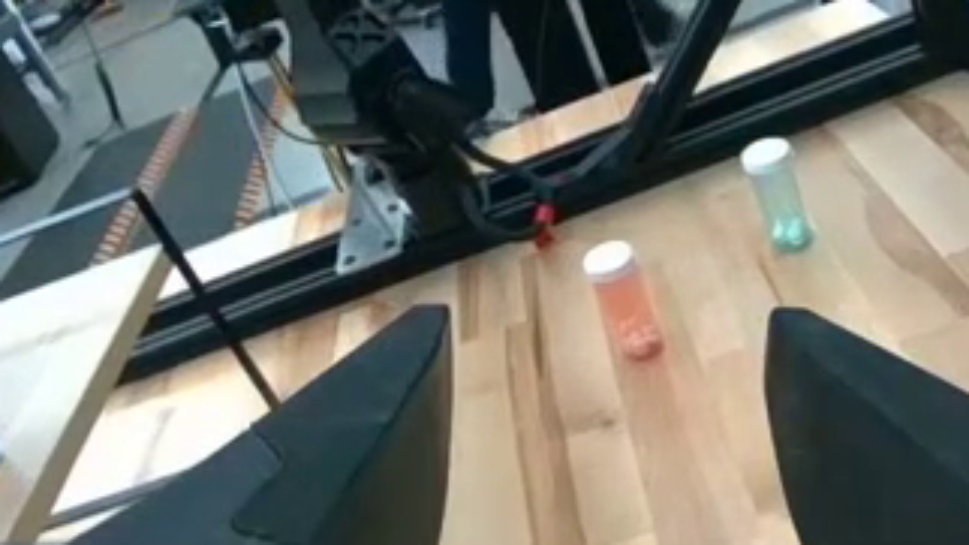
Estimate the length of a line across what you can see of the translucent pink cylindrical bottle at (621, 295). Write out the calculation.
True span ≈ 6.7 cm
Edge pixels: (603, 244), (646, 360)
Span in the image = √((646 - 603)² + (360 - 244)²) = 124 px
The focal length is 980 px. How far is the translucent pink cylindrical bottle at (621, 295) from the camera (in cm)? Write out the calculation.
Distance = focal length × true span / span in the image = 980 × 6.7 / 124 = 53.0 cm
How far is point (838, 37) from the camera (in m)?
0.73
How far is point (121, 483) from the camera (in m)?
0.59
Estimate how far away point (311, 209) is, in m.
0.81
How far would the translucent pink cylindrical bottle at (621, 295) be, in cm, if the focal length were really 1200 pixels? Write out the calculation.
Distance = focal length × true span / span in the image = 1200 × 6.7 / 124 = 64.8 cm
